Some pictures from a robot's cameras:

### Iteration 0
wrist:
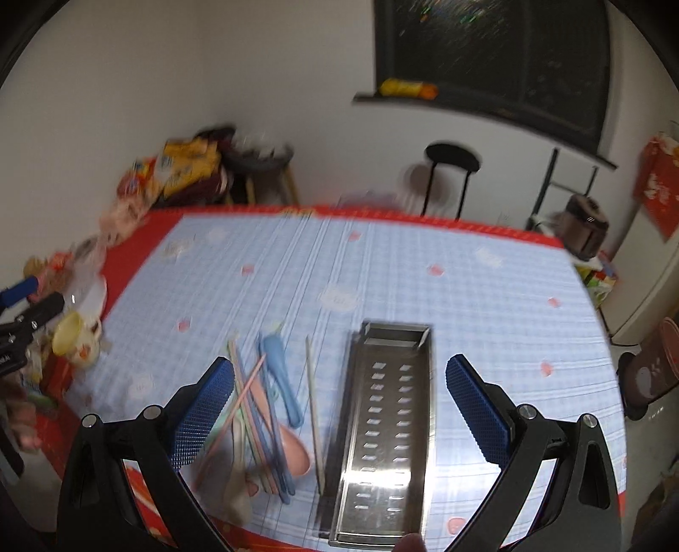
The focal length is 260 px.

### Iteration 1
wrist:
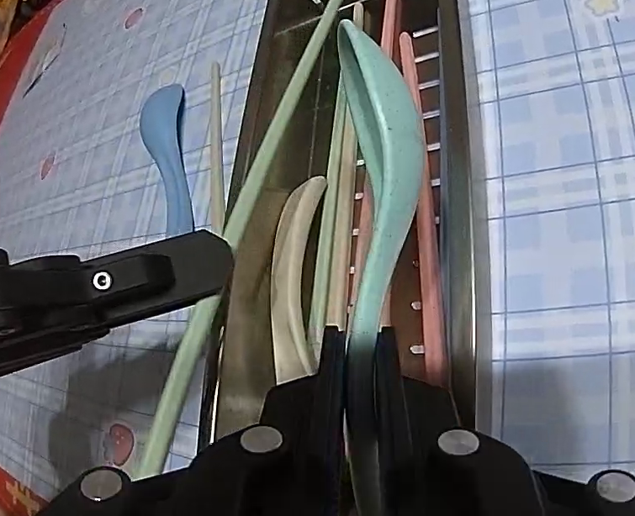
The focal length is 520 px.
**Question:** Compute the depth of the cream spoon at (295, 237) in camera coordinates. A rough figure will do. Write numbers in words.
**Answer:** Twenty centimetres

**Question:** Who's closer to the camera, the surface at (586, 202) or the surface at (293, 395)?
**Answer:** The surface at (293, 395)

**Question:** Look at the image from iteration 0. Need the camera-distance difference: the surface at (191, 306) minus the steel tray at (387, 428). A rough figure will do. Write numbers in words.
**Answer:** Fifteen centimetres

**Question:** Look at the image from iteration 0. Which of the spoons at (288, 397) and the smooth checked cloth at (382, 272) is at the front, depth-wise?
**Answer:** The spoons

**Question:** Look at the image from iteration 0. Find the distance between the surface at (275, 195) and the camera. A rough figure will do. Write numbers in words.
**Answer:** One hundred forty-one centimetres

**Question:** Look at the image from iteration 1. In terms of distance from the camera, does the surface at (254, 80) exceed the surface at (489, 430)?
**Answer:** Yes

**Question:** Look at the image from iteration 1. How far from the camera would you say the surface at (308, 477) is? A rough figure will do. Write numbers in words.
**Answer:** Eight centimetres

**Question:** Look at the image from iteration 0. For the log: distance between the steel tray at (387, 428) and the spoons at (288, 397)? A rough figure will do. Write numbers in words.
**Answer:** Thirteen centimetres

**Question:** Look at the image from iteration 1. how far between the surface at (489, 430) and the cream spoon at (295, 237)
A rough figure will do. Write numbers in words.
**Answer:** Ten centimetres

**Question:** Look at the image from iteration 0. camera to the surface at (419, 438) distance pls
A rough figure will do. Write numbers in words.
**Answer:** Twenty-seven centimetres

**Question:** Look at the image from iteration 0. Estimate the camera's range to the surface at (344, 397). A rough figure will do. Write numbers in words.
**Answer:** Thirty-two centimetres

